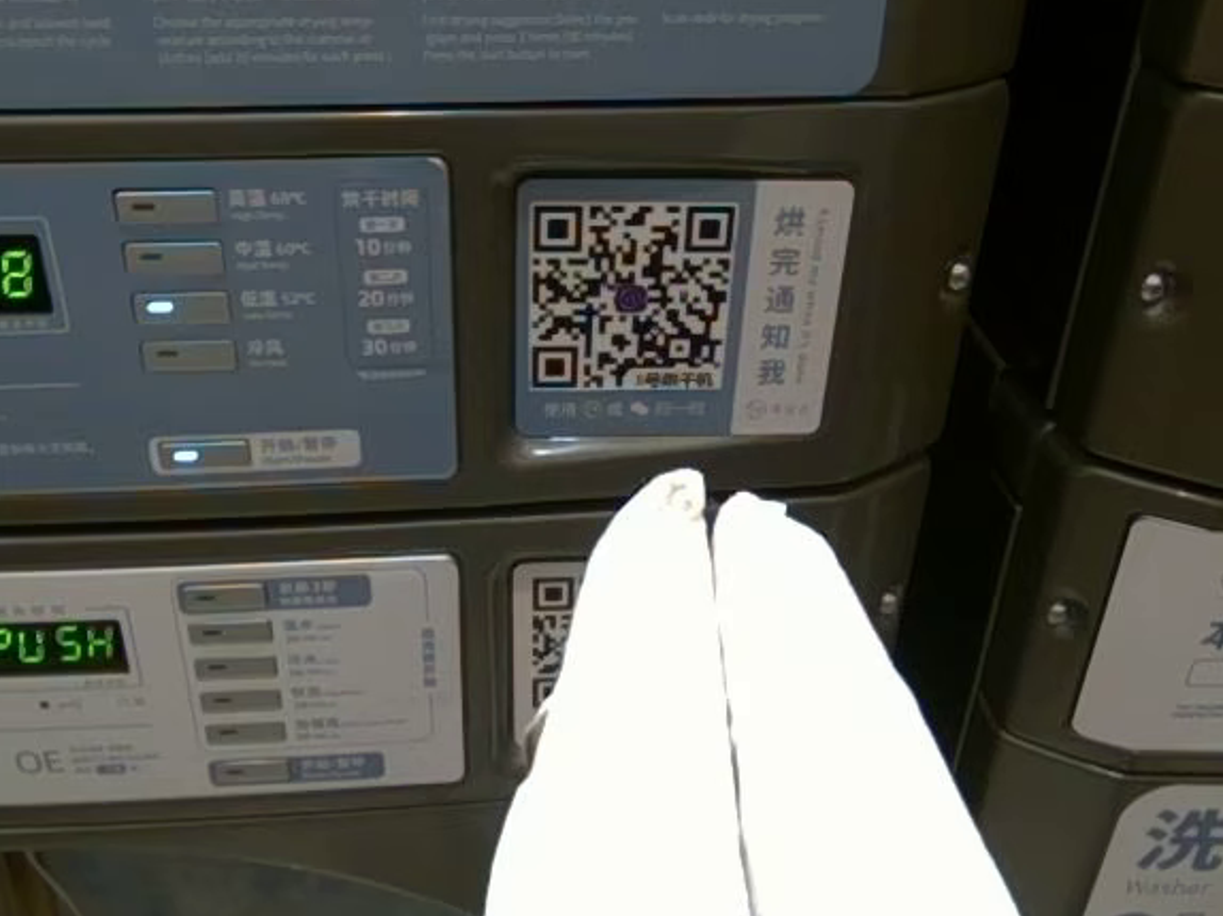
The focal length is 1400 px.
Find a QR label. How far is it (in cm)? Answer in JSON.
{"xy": [631, 258], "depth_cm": 41.2}
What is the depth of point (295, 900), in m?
0.567
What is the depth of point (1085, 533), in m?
0.508
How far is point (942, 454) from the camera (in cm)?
56.0
